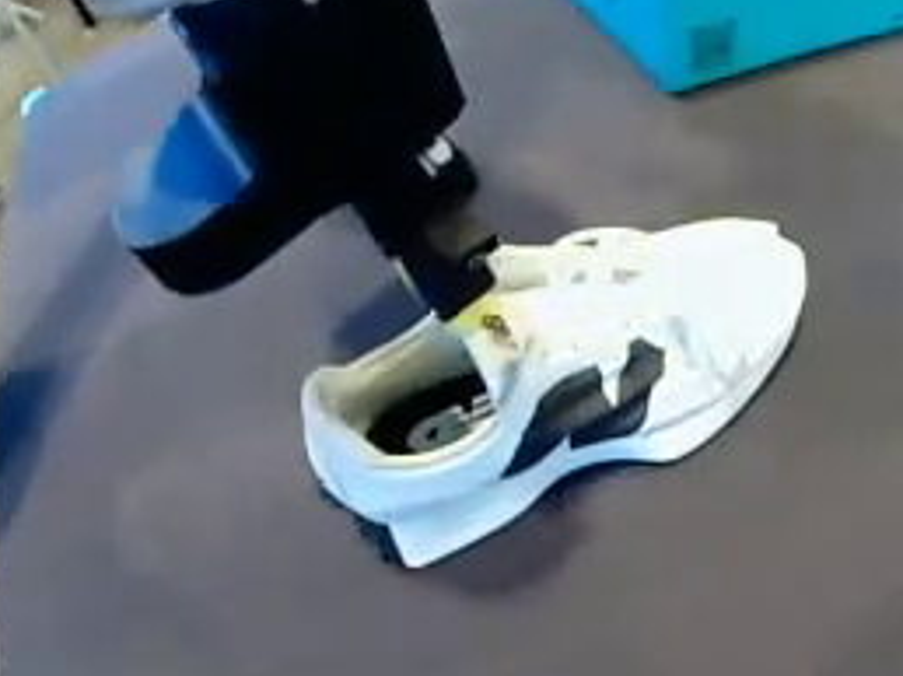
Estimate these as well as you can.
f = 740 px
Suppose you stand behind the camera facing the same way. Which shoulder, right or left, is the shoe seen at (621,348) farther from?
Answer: left
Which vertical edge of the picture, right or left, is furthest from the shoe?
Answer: left
